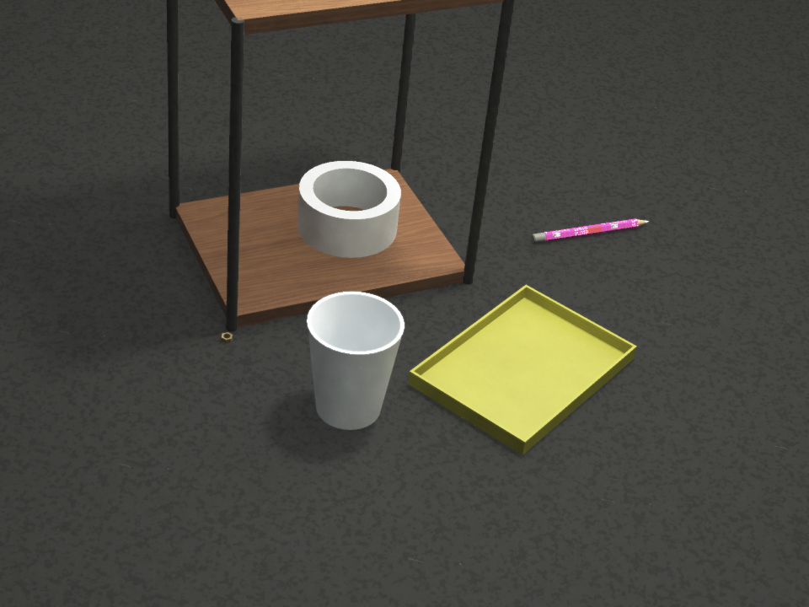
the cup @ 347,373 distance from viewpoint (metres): 1.28
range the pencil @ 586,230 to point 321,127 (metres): 0.34
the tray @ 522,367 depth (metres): 1.41
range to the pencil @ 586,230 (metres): 1.59
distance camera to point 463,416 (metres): 1.35
